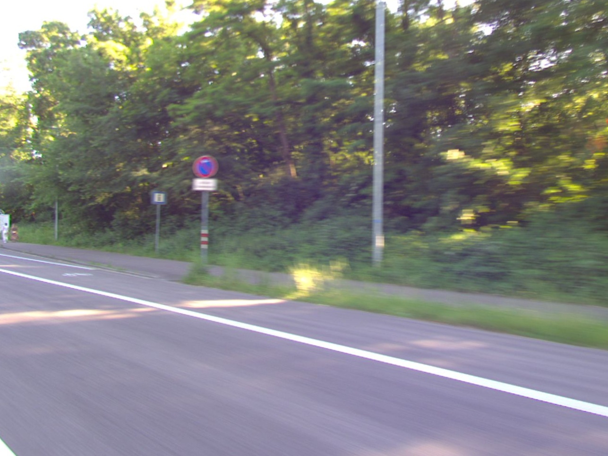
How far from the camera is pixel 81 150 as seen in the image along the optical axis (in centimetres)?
2682

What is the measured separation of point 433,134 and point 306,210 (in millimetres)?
6968

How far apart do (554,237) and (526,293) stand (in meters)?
1.49

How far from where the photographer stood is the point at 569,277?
10.6 meters

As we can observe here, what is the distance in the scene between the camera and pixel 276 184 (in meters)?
21.0

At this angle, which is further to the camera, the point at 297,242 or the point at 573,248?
the point at 297,242

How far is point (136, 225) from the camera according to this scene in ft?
90.0

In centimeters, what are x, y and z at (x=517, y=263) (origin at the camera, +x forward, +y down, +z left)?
(1163, 86, -535)

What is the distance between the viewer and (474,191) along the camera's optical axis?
1493 centimetres

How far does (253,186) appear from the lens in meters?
21.1

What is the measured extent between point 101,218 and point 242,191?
15.7m

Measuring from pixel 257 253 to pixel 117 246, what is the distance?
1304 cm

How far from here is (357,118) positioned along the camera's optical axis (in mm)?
18198

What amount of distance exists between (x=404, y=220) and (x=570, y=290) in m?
8.02

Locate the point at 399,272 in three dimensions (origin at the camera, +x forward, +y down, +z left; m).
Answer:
(12.76, 1.18, -2.62)

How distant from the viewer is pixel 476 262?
38.9 ft

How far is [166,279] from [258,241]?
4.19 m

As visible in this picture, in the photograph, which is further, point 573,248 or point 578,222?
point 578,222

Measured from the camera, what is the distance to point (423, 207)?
16808 mm

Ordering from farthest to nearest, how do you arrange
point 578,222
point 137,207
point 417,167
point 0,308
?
point 137,207, point 417,167, point 578,222, point 0,308

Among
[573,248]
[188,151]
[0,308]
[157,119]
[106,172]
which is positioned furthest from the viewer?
[106,172]

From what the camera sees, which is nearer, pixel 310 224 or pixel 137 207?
pixel 310 224

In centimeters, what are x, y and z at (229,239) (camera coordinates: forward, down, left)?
(1976, 46, 309)
